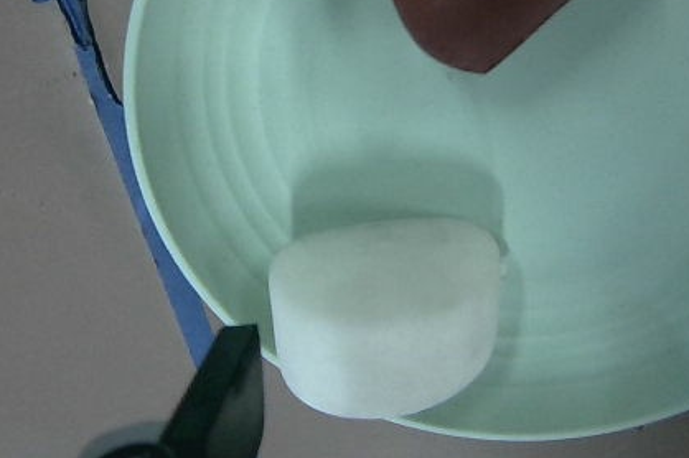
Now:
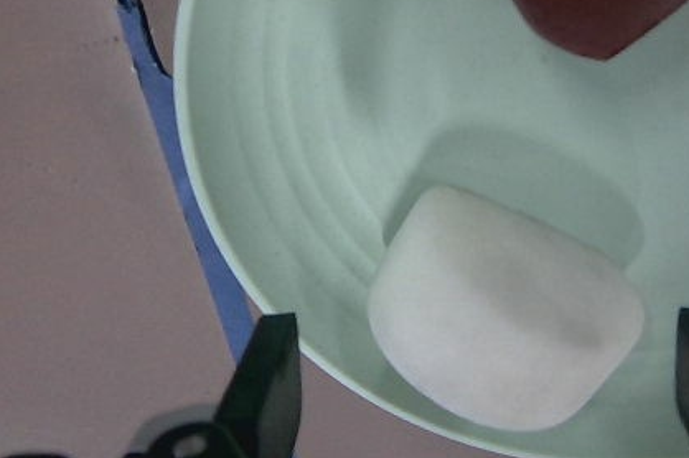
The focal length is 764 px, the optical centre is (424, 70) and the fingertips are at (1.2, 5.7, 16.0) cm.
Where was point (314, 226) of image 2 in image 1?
[258, 235]
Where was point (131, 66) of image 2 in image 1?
[88, 98]
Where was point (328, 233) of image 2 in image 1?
[273, 241]
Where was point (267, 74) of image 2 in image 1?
[208, 100]
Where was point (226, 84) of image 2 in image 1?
[171, 110]
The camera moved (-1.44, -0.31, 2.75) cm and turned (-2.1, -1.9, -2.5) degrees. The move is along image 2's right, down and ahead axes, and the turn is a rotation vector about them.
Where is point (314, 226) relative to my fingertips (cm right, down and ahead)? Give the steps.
Same point in image 1: (258, 235)
Lens distortion: small
With the camera's turn undone = (258, 235) rotated by (2.1, 1.9, 2.5) degrees = (279, 198)
Parallax in x = 279 - 314 = -35 px
Pixels from centre = 279 - 424 = -145 px
Depth = (focal length · move right - pixels from centre · move ahead) / parallax = (764 · (-1.44) - (-145) · 2.75) / (-35) = (-1100.16 - (-398.75)) / (-35) = -701.41 / (-35) = 20.0 cm
Right of the camera = (x - centre x) · depth / focal length = (314 - 424) · 20.0 / 764 = -2.9 cm
Down from the camera = (y - centre y) · depth / focal length = (226 - 70) · 20.0 / 764 = 4.1 cm
From the fingertips = (right, down, depth) - fingertips = (-2.9, 4.1, 20.0) - (1.2, 5.7, 16.0) = (-4.1, -1.6, 4.0) cm
Would closing now pinch that exact spot? no
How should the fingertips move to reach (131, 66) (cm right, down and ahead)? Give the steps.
Same point in image 1: (88, 98)
Lens distortion: small
With the camera's turn undone = (88, 98) rotated by (2.1, 1.9, 2.5) degrees = (118, 56)
Parallax in x = 118 - 131 = -13 px
Pixels from centre = 118 - 424 = -306 px
Depth = (focal length · move right - pixels from centre · move ahead) / parallax = (764 · (-1.44) - (-306) · 2.75) / (-13) = (-1100.16 - (-841.5)) / (-13) = -258.66 / (-13) = 19.9 cm
Right of the camera = (x - centre x) · depth / focal length = (131 - 424) · 19.9 / 764 = -7.6 cm
Down from the camera = (y - centre y) · depth / focal length = (66 - 70) · 19.9 / 764 = -0.1 cm
From the fingertips = (right, down, depth) - fingertips = (-7.6, -0.1, 19.9) - (1.2, 5.7, 16.0) = (-8.8, -5.8, 3.9) cm
Would closing now pinch that exact spot? no
